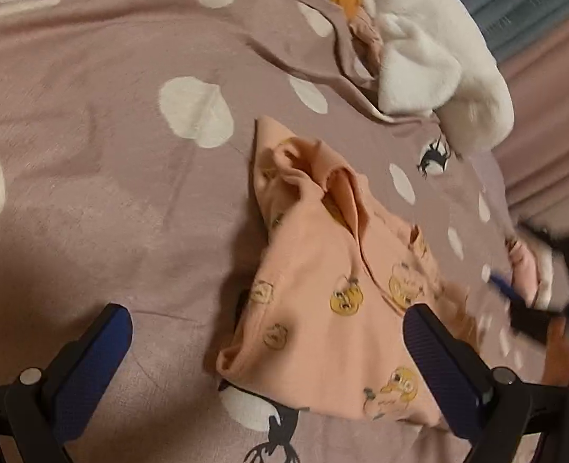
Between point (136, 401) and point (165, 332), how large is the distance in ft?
0.114

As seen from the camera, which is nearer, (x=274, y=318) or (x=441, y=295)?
(x=274, y=318)

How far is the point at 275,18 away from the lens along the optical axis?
0.312 m

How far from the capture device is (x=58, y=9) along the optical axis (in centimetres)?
13.0

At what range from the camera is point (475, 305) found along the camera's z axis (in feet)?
1.619

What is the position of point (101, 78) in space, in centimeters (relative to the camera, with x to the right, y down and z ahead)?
(-10.7, -8.9, 15.3)

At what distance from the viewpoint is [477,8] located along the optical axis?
850 millimetres

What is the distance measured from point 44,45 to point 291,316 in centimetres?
20.8

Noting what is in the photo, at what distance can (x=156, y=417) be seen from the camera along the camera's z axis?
11.2 cm

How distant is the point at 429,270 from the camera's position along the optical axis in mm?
364

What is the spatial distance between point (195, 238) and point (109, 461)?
0.119 m

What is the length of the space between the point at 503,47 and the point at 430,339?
1.384m

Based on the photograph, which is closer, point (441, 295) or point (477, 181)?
point (441, 295)

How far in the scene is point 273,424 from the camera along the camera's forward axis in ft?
0.483

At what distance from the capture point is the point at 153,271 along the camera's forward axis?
141 millimetres

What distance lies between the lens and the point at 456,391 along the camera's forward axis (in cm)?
7.3

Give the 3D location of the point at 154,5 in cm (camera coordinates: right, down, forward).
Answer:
(-10.4, -18.1, 19.9)

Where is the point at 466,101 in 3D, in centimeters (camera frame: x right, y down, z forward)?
(34.8, -24.0, 50.9)

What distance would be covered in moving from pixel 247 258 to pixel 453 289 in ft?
1.024

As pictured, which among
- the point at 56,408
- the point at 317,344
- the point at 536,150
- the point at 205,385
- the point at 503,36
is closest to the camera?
the point at 56,408

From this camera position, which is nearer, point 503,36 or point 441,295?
point 441,295

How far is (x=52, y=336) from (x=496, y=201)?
119.7cm

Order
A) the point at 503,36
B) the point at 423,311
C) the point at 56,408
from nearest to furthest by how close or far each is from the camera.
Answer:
the point at 56,408
the point at 423,311
the point at 503,36
